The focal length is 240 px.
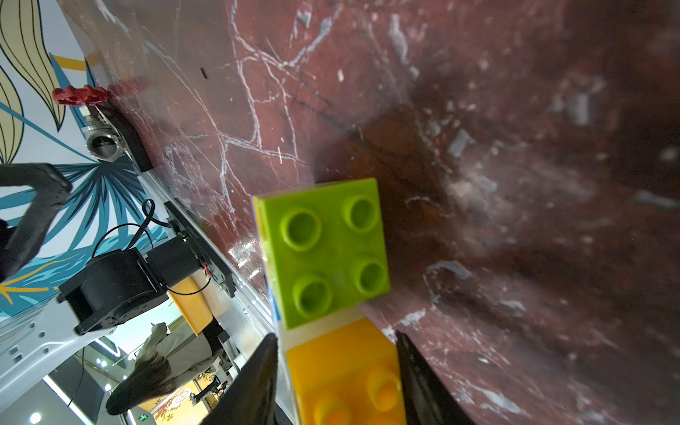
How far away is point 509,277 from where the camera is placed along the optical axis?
0.244 ft

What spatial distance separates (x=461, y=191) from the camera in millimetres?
72

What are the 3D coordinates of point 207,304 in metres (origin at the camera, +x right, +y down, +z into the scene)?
(-0.411, 0.290, 0.771)

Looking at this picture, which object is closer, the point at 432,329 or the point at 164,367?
the point at 432,329

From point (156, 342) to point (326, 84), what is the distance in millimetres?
3031

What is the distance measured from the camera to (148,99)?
0.243 meters

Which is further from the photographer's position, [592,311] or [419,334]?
[419,334]

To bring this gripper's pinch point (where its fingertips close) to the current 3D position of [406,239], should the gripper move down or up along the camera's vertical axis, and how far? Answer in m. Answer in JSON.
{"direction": "up", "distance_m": 0.039}

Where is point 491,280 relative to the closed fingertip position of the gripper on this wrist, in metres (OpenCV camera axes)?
(0.051, -0.028, -0.016)

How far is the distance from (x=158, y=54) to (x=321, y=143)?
0.166m

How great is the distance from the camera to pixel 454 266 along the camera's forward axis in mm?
86

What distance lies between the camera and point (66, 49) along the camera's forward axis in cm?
39.1

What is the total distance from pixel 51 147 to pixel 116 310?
359 mm

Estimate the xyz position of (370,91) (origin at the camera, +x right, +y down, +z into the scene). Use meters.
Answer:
(0.012, -0.035, 0.077)

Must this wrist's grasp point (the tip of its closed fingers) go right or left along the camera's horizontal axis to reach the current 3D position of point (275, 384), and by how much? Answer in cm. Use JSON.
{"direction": "left", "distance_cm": 2.3}

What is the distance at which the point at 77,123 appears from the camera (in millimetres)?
447

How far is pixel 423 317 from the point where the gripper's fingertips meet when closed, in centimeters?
4.3

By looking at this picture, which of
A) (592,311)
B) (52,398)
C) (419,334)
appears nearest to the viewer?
(592,311)

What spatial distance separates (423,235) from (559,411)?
74 mm

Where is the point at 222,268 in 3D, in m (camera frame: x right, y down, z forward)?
(-0.162, 0.081, 0.345)

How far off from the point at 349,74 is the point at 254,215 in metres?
0.142

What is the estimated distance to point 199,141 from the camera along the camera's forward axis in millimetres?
201

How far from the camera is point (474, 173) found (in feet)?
0.221

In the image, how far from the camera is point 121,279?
307 mm

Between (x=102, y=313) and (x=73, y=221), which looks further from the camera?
(x=73, y=221)

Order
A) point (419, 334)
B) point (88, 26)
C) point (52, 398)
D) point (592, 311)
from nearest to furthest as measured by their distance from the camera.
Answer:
point (592, 311) < point (419, 334) < point (88, 26) < point (52, 398)

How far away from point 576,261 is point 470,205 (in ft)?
0.089
